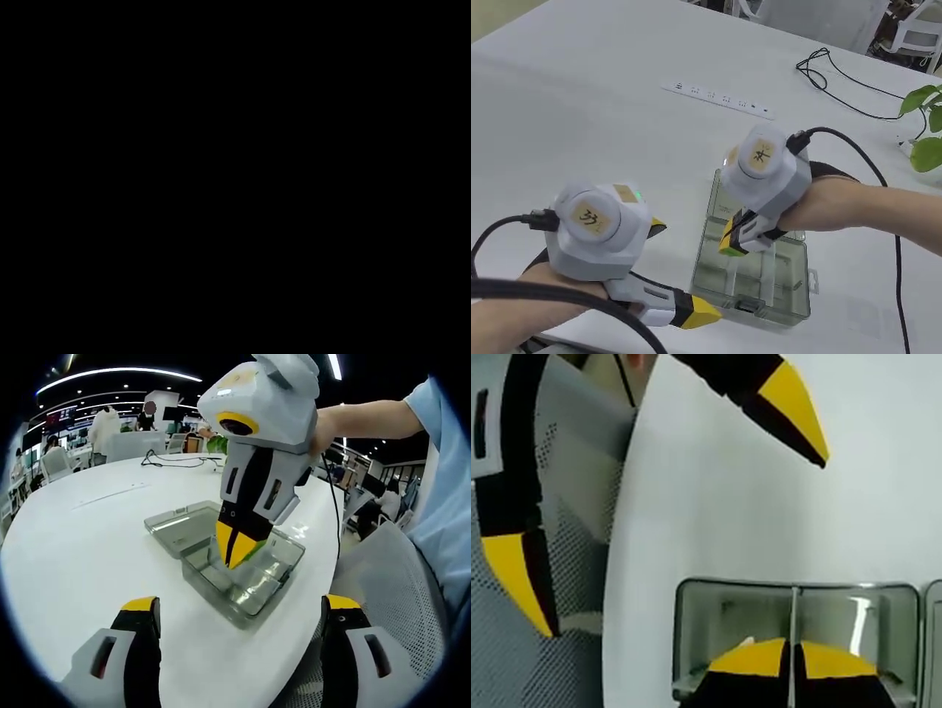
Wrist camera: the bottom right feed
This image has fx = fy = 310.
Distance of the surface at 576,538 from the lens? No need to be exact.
Depth: 23 centimeters.
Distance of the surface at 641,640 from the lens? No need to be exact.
Depth: 20 centimeters.
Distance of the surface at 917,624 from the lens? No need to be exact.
Depth: 12 centimeters.
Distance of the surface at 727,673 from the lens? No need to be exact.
Depth: 9 centimeters.
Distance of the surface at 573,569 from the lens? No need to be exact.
Depth: 23 centimeters.
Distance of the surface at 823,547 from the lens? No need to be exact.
Depth: 18 centimeters.
